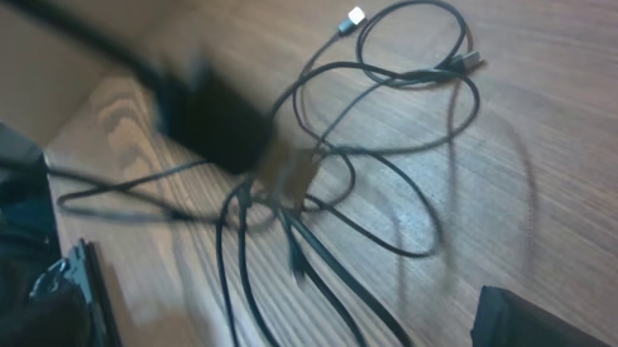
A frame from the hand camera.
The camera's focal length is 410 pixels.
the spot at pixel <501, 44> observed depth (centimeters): 34
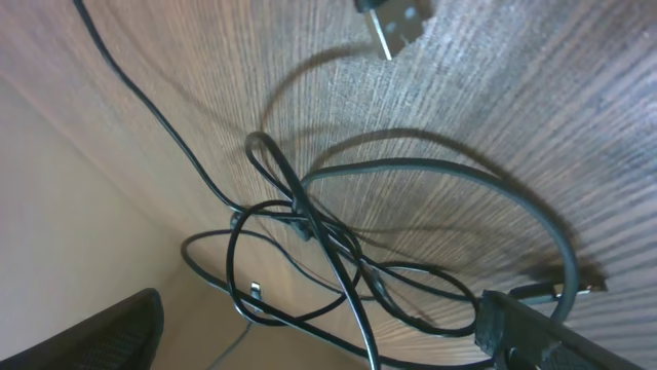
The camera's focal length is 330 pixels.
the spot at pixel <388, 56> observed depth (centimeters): 9
